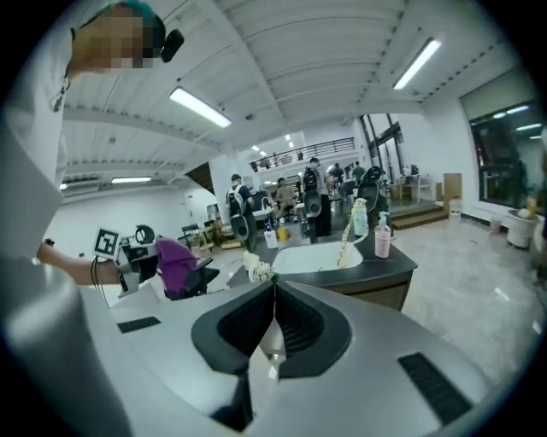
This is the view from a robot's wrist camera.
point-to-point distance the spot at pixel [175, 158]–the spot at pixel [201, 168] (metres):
0.95
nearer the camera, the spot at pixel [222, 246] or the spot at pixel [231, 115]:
spot at pixel [231, 115]
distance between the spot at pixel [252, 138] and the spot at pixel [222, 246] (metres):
2.92
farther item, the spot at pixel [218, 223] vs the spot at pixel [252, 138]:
spot at pixel [218, 223]
